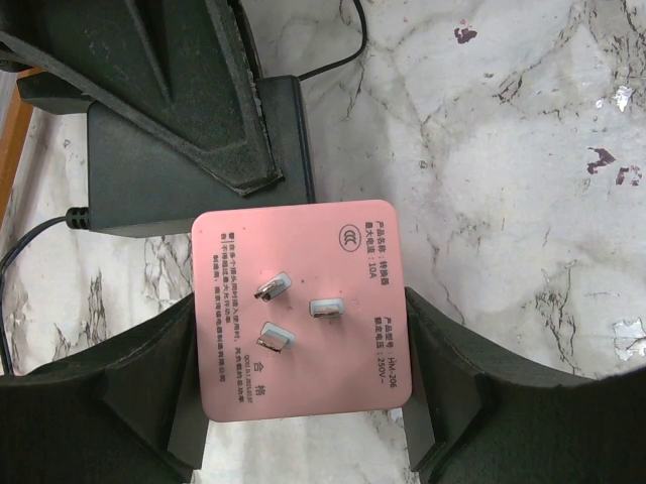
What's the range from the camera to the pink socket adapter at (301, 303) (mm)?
111 millimeters
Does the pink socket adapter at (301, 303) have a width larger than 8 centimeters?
no
